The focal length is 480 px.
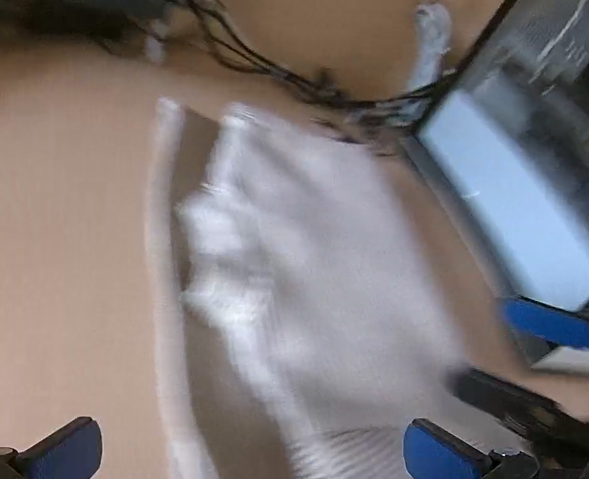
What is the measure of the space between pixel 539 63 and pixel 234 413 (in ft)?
1.59

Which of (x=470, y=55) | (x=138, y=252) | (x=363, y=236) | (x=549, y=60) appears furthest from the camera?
(x=470, y=55)

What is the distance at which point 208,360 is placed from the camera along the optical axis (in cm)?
22.8

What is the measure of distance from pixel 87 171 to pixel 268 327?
155 mm

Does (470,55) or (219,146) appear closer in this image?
(219,146)

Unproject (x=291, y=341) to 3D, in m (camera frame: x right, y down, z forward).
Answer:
(-0.001, 0.053, 0.245)

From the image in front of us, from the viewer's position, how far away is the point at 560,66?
434 mm

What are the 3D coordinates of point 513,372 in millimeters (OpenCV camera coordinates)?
(198, 112, 379)

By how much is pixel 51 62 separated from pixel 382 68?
41.8 centimetres

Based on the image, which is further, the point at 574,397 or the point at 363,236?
the point at 574,397

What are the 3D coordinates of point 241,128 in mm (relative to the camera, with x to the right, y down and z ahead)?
(-35, -77, 321)

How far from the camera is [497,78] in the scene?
50.6 centimetres

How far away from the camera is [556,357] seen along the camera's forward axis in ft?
1.27

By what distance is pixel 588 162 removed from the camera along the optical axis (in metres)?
0.40

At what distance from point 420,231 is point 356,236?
0.18 meters

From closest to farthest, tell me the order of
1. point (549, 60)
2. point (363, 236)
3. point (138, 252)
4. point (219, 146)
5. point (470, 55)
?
point (138, 252) < point (363, 236) < point (219, 146) < point (549, 60) < point (470, 55)

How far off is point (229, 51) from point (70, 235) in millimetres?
355

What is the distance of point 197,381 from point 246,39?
437mm

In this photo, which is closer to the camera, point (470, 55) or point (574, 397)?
point (574, 397)

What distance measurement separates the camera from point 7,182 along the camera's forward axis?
0.24 meters

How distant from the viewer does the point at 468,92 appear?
545mm

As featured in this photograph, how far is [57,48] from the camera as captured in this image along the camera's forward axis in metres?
0.38

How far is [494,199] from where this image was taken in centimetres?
48.8
